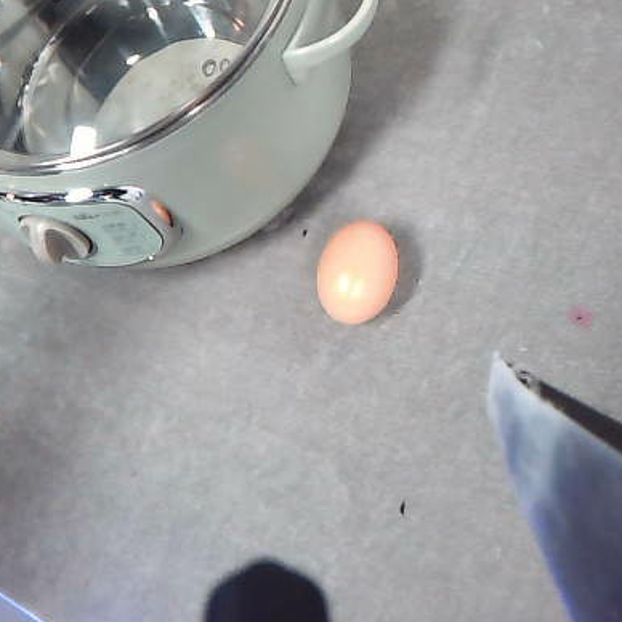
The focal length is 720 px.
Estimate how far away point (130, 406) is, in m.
0.422
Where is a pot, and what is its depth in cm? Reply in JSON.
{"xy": [262, 161], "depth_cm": 37.5}
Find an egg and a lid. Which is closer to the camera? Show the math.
Egg: pixel (358, 271), depth ~ 37.6 cm
Lid: pixel (101, 0), depth ~ 47.0 cm
Comparison: 37.6 < 47.0
Answer: egg
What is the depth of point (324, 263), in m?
0.389
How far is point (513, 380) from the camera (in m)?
0.126
